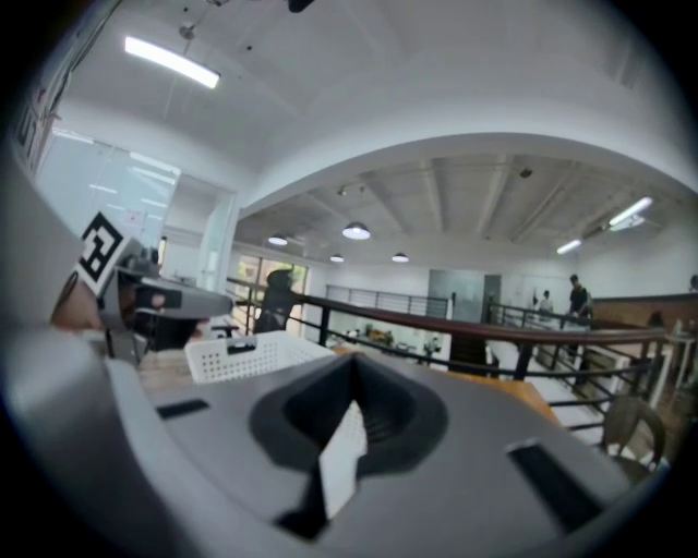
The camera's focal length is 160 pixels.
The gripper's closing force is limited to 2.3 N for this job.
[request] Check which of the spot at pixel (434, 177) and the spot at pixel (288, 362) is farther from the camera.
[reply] The spot at pixel (434, 177).
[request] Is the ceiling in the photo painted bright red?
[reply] No, the ceiling is not bright red.
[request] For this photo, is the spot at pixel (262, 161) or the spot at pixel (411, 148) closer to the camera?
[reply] The spot at pixel (411, 148).
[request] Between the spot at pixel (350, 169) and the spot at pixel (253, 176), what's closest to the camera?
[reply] The spot at pixel (350, 169).
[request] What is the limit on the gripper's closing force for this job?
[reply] 2.3 N
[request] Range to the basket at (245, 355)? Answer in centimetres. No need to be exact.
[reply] Approximately 32 cm.
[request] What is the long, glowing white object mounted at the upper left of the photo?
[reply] A ceiling light
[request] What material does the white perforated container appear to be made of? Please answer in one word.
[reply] Plastic
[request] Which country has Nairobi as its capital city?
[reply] Kenya
